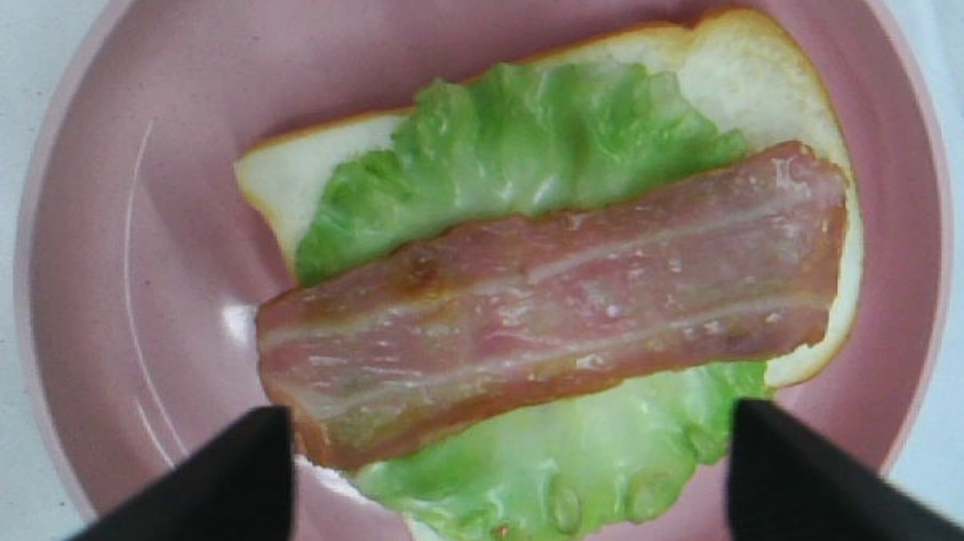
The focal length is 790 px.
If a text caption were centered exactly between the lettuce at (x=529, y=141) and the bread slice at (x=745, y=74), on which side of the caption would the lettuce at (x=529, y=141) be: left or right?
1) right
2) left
2)
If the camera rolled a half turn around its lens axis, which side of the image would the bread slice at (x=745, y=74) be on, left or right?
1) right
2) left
2)
